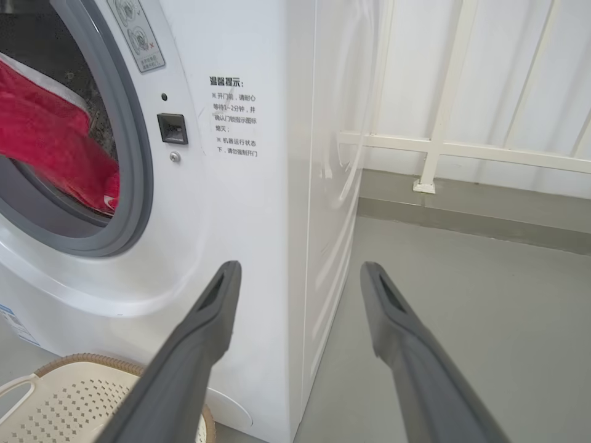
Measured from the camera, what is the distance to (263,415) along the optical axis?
15.07 inches

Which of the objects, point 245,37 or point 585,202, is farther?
point 585,202

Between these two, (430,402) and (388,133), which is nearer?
(430,402)

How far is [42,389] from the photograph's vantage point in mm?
397

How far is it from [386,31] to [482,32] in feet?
0.96

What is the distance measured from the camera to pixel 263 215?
8.80 inches

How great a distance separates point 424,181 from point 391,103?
1.003 feet

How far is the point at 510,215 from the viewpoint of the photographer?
38.35 inches

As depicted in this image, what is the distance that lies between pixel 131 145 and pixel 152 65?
0.07 meters

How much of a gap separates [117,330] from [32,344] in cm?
40.1

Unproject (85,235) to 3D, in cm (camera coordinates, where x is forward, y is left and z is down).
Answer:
(36.0, 25.8, 1.7)

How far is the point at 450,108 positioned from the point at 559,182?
1.701 ft

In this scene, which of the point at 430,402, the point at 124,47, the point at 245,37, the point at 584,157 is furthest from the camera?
the point at 584,157

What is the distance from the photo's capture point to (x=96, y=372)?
42.8 cm

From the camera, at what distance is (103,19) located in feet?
0.70

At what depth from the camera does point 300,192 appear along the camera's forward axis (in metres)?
0.24

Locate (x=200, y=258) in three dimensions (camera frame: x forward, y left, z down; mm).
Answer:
(272, 87, 34)

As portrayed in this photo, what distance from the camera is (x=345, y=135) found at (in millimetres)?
374

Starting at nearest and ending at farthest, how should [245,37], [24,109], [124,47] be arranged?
[245,37] < [124,47] < [24,109]

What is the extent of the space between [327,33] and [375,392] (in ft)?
1.81

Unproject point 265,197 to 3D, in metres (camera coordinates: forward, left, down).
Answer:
(0.216, 0.022, -0.017)

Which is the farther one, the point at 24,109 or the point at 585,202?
the point at 585,202

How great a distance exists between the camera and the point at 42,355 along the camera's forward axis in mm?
577
